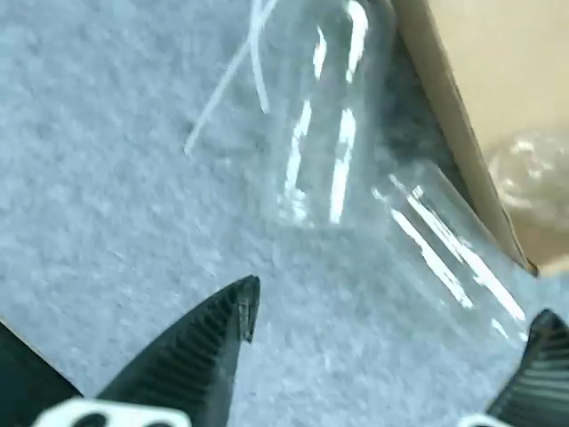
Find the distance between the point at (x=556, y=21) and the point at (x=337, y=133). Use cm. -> Roughly 10.4 cm in a straight line.
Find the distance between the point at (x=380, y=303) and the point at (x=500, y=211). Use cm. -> Roughly 8.0 cm in a straight line.
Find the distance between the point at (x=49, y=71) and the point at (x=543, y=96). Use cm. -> Roughly 21.9 cm in a straight line.
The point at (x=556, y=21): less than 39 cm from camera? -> yes
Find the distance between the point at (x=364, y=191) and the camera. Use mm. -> I'd estimate 193 mm.
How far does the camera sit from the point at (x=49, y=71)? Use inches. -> 6.9 in from the camera.
